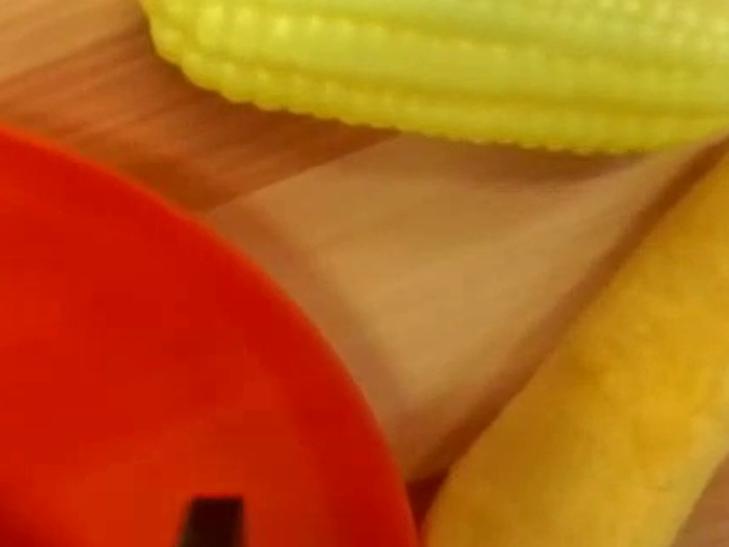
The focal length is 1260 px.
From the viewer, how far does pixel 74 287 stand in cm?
20.8

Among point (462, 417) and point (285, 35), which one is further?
point (462, 417)

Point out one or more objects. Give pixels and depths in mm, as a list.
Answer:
- carrot (640,414): 197 mm
- corn (457,21): 173 mm

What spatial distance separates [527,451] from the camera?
0.204 m

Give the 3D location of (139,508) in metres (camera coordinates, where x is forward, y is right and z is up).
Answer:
(0.221, -0.040, -0.042)

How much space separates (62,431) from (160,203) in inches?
1.98

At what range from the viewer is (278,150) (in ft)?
0.679

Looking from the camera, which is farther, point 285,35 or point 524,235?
point 524,235

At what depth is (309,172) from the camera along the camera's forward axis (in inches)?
8.21

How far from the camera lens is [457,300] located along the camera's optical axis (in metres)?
0.216

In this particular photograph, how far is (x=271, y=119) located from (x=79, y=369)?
5.3cm

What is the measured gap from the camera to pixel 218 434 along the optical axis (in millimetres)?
217

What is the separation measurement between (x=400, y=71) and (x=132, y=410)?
0.079 metres

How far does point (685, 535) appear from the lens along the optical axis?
22.9 centimetres

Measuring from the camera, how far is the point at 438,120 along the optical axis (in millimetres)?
182

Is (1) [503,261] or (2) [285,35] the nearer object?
(2) [285,35]

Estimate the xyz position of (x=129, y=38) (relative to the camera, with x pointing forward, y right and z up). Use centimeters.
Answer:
(20.1, -3.6, 3.6)

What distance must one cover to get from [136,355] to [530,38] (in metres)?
0.085
